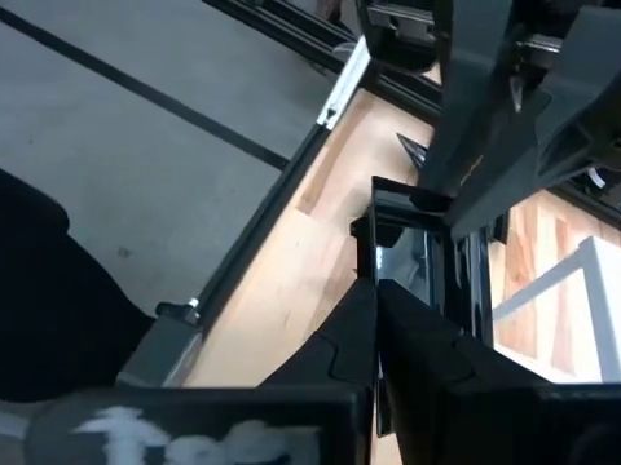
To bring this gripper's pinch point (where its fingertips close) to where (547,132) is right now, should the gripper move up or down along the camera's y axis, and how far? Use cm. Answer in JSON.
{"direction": "up", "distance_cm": 4.7}

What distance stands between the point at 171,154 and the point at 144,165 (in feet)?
0.332

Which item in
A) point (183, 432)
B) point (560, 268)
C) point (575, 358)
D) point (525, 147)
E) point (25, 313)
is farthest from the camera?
point (25, 313)

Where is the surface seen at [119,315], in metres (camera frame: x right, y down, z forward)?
(-0.224, 0.099, 0.519)

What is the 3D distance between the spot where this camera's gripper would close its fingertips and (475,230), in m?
0.044

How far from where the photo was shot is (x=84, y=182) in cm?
129.1

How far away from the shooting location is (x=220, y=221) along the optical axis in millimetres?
1353

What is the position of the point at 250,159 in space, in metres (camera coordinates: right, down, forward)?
(-0.213, -0.263, 1.545)

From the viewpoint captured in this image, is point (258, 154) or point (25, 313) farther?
point (258, 154)

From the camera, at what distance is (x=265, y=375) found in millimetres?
299

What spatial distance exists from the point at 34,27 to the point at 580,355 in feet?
6.366

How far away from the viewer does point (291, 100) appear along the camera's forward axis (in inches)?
71.24

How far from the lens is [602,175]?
0.524 meters

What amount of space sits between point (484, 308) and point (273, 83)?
1.847 meters

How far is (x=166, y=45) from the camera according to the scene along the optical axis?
1.765m

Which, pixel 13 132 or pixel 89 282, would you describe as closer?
pixel 89 282

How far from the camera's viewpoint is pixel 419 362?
2.78 inches

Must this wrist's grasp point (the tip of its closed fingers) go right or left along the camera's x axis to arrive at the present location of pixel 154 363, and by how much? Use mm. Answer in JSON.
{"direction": "left", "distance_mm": 102}

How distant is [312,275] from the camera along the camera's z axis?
0.357 m

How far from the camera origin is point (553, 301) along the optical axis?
0.430m

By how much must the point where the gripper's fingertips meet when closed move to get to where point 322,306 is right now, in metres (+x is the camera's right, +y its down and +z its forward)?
(-0.009, 0.042, 0.236)

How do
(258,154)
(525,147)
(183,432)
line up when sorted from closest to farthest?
(183,432), (525,147), (258,154)

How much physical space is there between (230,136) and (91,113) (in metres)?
0.453

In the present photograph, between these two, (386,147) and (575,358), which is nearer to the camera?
(575,358)

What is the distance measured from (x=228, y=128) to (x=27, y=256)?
1182mm

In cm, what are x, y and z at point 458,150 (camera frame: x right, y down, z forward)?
(4.7, -2.6, 13.2)

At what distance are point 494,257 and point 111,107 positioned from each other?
4.708 feet
